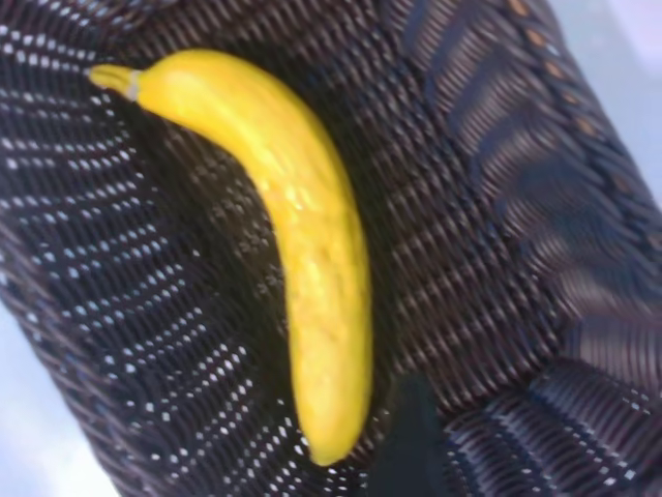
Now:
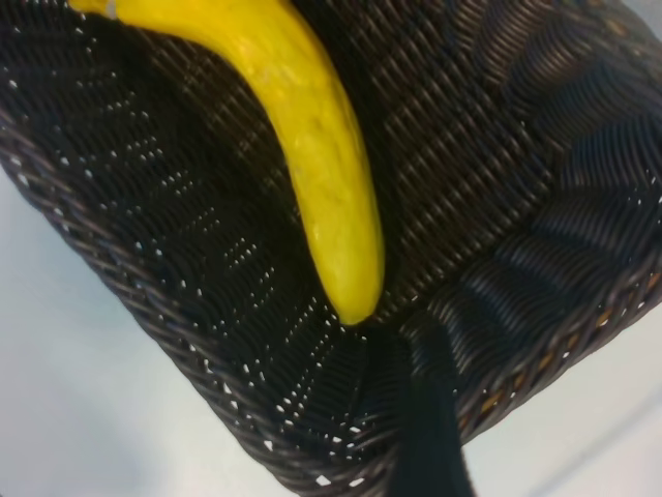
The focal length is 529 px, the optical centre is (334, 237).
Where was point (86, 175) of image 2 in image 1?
[69, 275]
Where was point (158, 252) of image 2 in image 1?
[129, 367]
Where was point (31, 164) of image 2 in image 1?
[12, 261]
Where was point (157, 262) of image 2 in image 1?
[125, 383]
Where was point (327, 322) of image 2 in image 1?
[297, 448]
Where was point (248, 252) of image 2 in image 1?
[227, 363]
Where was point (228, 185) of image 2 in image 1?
[219, 285]
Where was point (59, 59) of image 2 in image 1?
[67, 133]
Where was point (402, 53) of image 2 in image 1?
[424, 185]
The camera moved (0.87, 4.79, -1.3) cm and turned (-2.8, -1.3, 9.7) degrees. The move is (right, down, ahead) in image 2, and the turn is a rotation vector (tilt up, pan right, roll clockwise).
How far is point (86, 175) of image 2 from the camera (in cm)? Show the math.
In image 1: (69, 275)
Lens distortion: small
Without the rotation = (69, 275) rotated by (2.8, 1.3, -9.7) degrees = (93, 291)
Disparity in y = 291 - 175 = 116 px
Pixels from centre = 291 - 237 = 54 px
Depth = (focal length * move down - pixels from centre * move ahead) / disparity = (529 * 4.79 - 54 * (-1.3)) / 116 = (2533.91 - (-70.2)) / 116 = 2604.11 / 116 = 22.4 cm
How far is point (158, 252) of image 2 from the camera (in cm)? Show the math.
In image 1: (129, 367)
Lens distortion: small
Without the rotation = (129, 367) rotated by (2.8, 1.3, -9.7) degrees = (167, 370)
Disparity in y = 370 - 252 = 118 px
Pixels from centre = 370 - 237 = 133 px
Depth = (focal length * move down - pixels from centre * move ahead) / disparity = (529 * 4.79 - 133 * (-1.3)) / 118 = (2533.91 - (-172.9)) / 118 = 2706.81 / 118 = 22.9 cm
